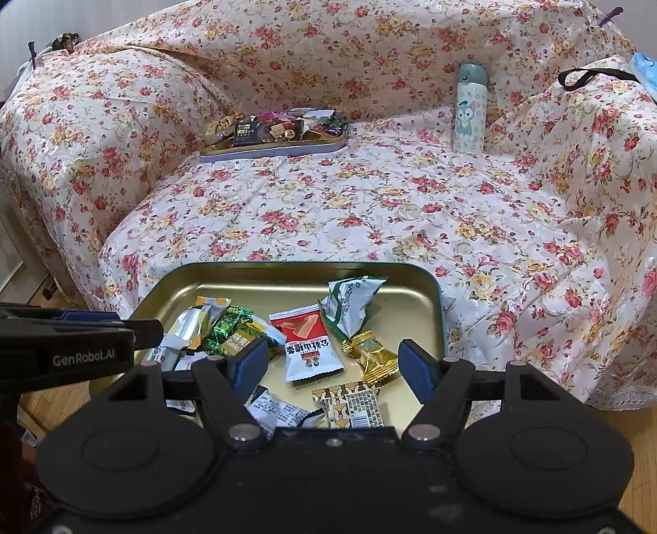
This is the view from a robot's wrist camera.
Query: Please report the distance between the lens and the red-and-white packet at (x=306, y=345).
Result: 10.3in
Query: What's the camera's distance to point (x=342, y=121)?
Result: 23.2in
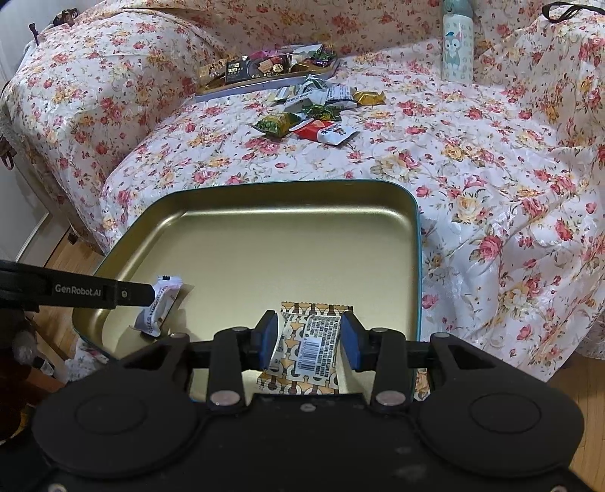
Query: Please report the distance between the lens and the tray at (x=284, y=246).
Result: 10.4in
Query: What's the camera's distance to the brown-patterned snack packet at (x=316, y=341)?
Result: 6.8in
